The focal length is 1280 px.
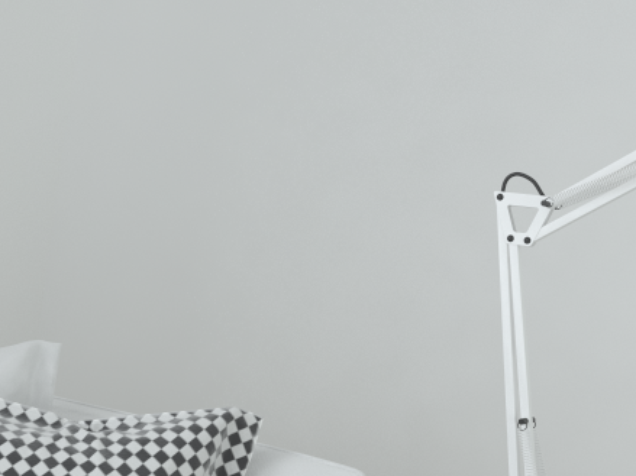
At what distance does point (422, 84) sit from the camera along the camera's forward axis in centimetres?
222

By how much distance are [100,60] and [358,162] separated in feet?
2.04

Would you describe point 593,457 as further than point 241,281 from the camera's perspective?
No

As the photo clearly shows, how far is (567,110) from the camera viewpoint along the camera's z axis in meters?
2.10

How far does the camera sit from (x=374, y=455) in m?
2.22

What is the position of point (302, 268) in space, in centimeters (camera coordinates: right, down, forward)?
(-3, 5, 231)

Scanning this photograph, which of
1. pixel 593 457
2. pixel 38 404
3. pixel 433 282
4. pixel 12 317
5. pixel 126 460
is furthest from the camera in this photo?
pixel 12 317

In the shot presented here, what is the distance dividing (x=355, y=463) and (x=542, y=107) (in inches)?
27.0

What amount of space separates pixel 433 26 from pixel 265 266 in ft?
1.73

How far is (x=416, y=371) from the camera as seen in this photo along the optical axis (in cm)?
219

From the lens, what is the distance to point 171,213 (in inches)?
96.3

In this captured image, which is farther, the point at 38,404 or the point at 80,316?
the point at 80,316

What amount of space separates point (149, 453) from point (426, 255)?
858mm

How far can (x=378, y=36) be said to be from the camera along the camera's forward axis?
7.44ft

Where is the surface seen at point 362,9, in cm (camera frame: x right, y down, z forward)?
(8, -41, 228)

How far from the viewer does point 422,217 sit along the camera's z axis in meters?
2.21

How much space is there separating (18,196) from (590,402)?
1151mm

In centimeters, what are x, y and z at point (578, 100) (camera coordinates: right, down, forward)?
(42, -22, 209)

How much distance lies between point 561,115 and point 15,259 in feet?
3.57

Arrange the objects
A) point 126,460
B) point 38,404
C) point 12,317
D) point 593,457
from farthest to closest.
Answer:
point 12,317 > point 593,457 > point 38,404 > point 126,460

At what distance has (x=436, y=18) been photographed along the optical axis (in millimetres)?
2218

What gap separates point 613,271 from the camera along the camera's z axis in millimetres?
2049

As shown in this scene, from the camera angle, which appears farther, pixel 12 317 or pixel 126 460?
pixel 12 317
